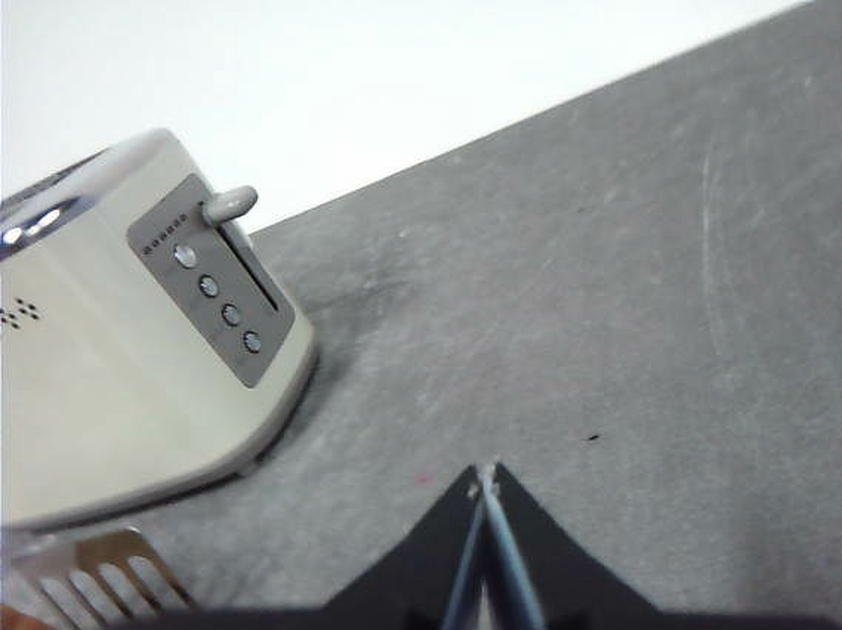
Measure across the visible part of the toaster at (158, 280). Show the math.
Actual span ≈ 21.4 cm
Opposite edges: (157, 130), (160, 496)
Span in pixels = √((160 − 157)² + (496 − 130)²) = 366 px
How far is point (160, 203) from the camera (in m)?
0.363
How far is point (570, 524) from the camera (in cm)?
27.5
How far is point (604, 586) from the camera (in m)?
0.085
